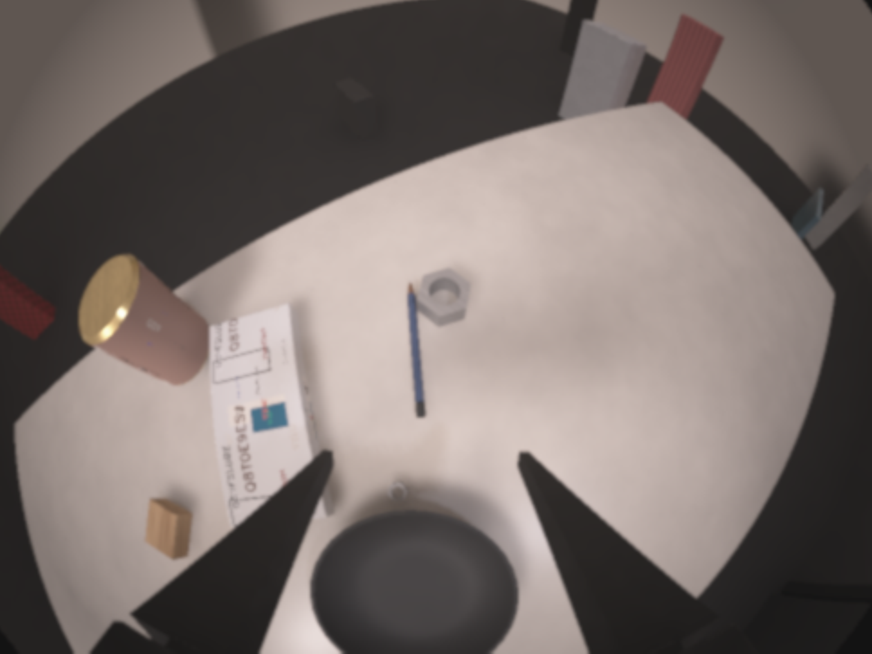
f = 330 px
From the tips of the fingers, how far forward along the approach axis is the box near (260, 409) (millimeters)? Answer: 73 millimeters
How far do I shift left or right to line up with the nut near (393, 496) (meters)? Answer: Left: 0.022 meters
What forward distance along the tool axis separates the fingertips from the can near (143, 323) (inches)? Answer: 1.5 inches
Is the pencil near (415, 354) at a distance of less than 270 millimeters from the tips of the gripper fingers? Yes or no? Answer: Yes
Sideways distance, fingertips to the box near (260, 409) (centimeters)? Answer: Left: 12.1 centimeters
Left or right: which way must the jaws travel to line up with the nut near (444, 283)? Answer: Right
